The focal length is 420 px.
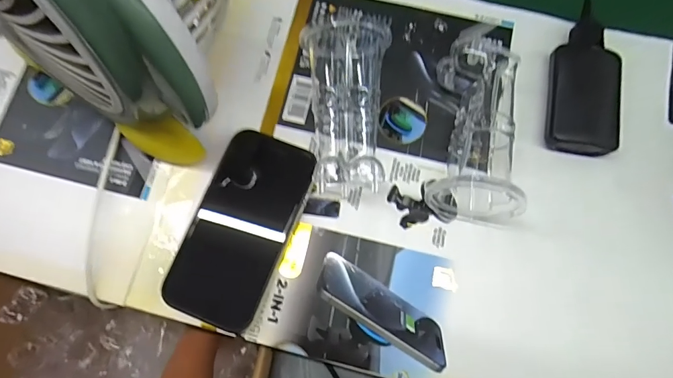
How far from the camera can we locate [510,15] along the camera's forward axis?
1.284ft

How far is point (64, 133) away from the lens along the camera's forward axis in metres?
0.344

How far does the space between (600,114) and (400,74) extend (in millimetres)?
168

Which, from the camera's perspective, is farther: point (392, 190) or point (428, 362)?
point (392, 190)

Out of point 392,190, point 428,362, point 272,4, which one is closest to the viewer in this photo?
point 428,362

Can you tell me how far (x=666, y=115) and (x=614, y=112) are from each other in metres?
0.052

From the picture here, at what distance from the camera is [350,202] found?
13.47 inches

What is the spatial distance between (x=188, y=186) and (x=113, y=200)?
5.8 centimetres

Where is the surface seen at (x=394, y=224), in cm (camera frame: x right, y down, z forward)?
(4.6, 2.8, 33.9)

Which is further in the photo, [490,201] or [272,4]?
[272,4]

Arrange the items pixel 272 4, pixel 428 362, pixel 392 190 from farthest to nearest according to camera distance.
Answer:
pixel 272 4, pixel 392 190, pixel 428 362

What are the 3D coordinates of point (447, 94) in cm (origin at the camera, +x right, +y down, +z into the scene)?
(9.6, -8.2, 36.8)

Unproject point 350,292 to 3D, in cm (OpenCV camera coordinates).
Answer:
(1.1, 8.0, 32.4)

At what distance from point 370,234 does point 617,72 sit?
0.250 m

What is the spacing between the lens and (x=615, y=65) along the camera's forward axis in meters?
0.366

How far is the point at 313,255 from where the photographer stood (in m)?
0.330

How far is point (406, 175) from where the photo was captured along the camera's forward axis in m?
0.350

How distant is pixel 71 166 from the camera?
0.340m

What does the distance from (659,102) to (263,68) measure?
34.1 centimetres

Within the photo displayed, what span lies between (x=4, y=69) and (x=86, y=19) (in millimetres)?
242

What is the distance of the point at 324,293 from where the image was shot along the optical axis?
323 millimetres

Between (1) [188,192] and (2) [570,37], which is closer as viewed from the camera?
(1) [188,192]

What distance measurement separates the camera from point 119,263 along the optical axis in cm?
31.8
